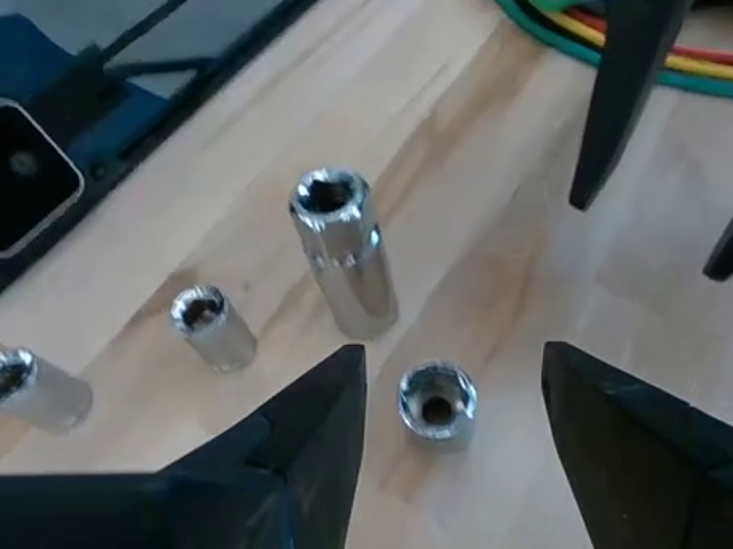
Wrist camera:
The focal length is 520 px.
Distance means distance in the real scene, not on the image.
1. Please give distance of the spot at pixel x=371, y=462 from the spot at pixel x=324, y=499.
about 0.077 m
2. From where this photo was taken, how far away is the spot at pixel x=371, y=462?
about 0.148 m
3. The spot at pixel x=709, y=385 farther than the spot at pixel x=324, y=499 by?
about 0.069 m
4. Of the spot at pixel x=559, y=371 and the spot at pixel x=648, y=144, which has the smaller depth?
the spot at pixel x=559, y=371
